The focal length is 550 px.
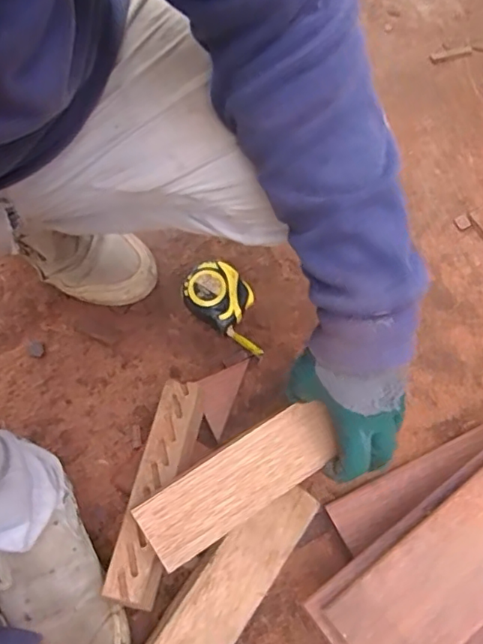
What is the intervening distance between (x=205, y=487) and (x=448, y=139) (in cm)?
60.4

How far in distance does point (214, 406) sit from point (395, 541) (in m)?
0.238

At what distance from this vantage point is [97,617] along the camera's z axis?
479mm

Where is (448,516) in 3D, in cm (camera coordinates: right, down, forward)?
(17.9, 16.8, 46.3)

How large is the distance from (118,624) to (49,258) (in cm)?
40.0

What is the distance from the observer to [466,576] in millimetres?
438

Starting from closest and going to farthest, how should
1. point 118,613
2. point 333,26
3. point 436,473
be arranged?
point 333,26, point 118,613, point 436,473

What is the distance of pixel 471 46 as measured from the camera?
0.854 meters

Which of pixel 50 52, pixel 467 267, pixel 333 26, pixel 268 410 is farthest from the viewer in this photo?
pixel 467 267

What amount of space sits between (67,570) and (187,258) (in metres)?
0.395

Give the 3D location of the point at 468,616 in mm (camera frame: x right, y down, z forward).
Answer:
(182, 236, 422)

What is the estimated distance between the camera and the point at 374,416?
435 millimetres

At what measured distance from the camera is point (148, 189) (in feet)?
1.468

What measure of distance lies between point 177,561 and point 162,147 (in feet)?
1.080

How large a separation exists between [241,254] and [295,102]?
0.359 meters

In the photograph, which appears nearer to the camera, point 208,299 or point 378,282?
point 378,282

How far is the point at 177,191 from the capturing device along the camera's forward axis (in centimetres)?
45.1

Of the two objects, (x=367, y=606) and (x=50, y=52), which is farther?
(x=367, y=606)

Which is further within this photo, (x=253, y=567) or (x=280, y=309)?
(x=280, y=309)

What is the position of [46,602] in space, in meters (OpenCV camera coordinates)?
(-0.178, 0.257, 0.484)

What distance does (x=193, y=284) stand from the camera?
0.648 metres

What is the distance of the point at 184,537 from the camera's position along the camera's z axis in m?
0.446

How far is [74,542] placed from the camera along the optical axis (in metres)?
0.504
